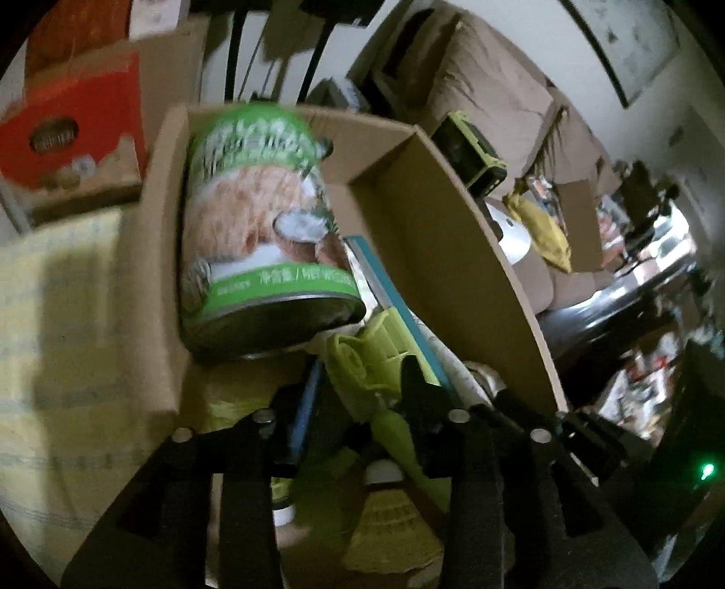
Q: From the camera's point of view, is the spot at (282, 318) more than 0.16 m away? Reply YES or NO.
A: NO
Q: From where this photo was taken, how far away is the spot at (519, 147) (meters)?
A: 0.759 m
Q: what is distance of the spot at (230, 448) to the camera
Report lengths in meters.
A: 0.061 m
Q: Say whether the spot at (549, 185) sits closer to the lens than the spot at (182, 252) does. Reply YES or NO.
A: NO
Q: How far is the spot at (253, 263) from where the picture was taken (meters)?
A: 0.106 m
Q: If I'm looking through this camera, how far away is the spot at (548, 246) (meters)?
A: 0.820 m
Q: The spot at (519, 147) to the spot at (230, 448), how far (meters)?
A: 1.063 m
